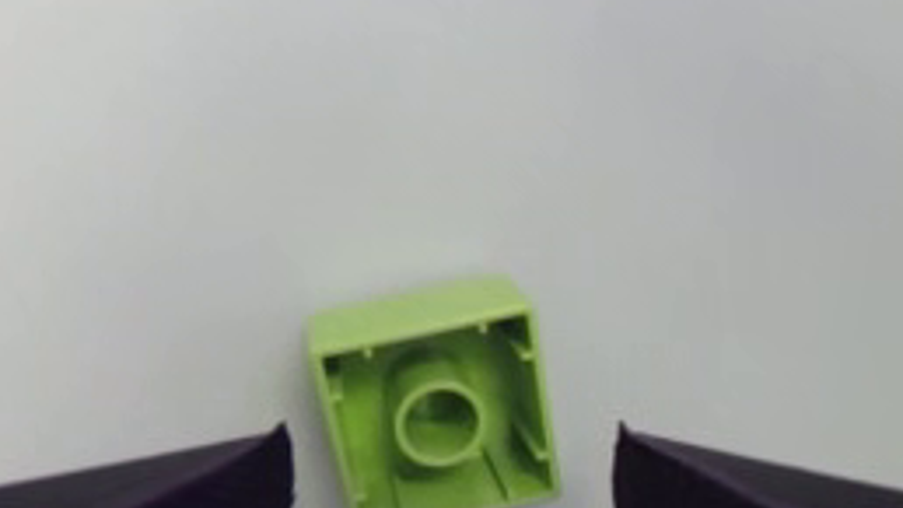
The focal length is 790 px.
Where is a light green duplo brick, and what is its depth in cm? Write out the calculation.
Position in the image: (425, 355)
Edge pixels: (329, 429), (540, 382)
Span in pixels = √((540 - 329)² + (429 - 382)²) = 216 px
Physical span ≈ 3.1 cm
Depth = focal length · physical span / span in pixels = 790 · 3.1 / 216 = 11.3 cm
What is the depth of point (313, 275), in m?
0.126
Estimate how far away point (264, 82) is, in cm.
11.9
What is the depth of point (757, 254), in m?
0.138
